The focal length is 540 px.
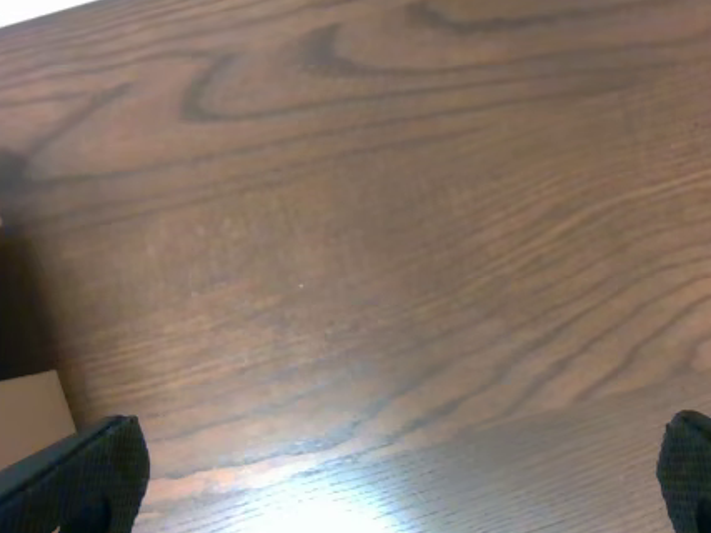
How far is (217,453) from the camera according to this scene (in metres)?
0.363

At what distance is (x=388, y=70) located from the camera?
360 millimetres

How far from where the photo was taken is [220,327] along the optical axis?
366mm

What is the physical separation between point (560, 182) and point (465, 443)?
0.181 metres

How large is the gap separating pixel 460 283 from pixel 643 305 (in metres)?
0.119

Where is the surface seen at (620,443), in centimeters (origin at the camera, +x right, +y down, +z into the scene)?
(17.0, 11.4, 33.4)

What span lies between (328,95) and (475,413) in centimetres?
23.1

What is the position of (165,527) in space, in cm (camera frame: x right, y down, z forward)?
(-12.3, 17.0, 36.5)

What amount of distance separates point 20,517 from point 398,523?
316 mm

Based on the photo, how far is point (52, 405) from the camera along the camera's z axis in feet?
1.198

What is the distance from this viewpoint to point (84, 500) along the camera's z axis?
0.083 metres

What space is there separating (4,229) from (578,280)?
38.8 centimetres

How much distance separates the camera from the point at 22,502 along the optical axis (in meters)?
0.071

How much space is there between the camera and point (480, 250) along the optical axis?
0.349 metres

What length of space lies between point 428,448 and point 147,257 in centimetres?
22.5

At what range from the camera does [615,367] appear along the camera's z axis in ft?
1.102

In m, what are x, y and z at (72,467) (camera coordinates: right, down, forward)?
(-0.040, 0.029, 0.080)

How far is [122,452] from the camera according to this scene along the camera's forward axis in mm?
94

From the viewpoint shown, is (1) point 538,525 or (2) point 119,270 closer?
(1) point 538,525

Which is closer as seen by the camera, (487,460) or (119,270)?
(487,460)
